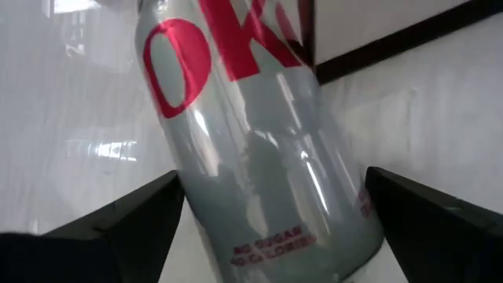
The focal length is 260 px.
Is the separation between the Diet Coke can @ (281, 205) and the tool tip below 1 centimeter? no
